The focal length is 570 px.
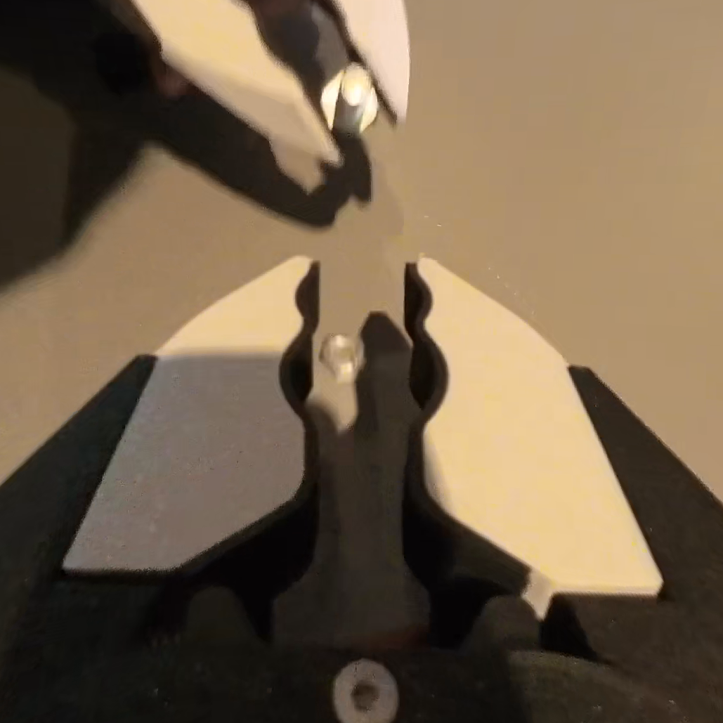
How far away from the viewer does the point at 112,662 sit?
0.054 metres

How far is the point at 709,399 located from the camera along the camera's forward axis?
19.6 cm

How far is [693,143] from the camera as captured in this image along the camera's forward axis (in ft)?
0.746

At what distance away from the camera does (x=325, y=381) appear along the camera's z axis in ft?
0.635

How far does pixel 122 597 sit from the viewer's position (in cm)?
6.3

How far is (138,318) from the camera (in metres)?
0.198
